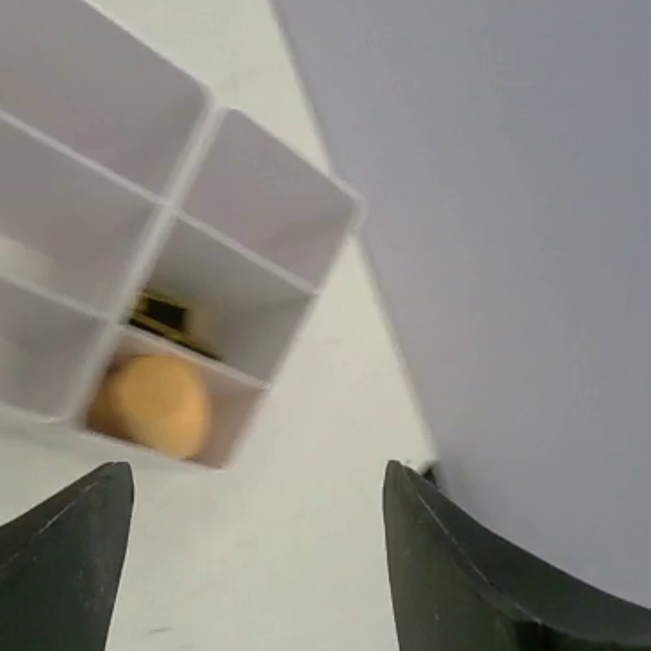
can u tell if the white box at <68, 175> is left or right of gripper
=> left
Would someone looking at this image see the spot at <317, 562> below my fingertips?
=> yes
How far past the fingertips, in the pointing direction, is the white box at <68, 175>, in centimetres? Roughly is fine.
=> 18
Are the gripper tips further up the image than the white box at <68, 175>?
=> no
